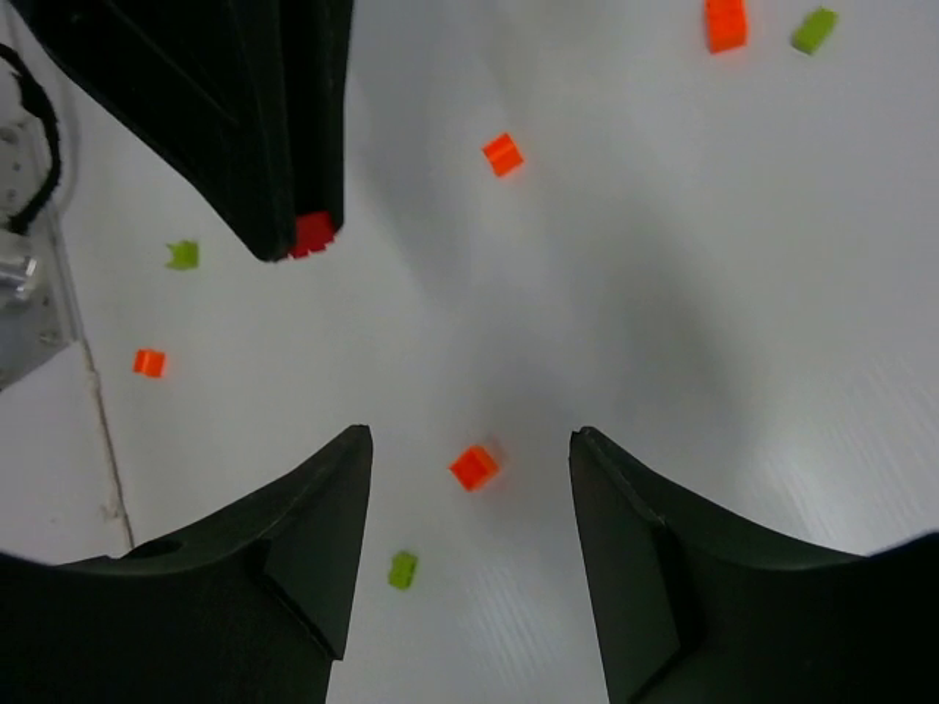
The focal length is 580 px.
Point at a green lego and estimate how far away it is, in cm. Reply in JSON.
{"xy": [402, 563], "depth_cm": 29.3}
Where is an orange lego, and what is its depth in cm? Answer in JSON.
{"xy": [503, 154], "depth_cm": 30.0}
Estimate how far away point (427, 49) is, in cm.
33.0
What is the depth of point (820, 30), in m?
0.251
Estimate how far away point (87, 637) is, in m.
0.046
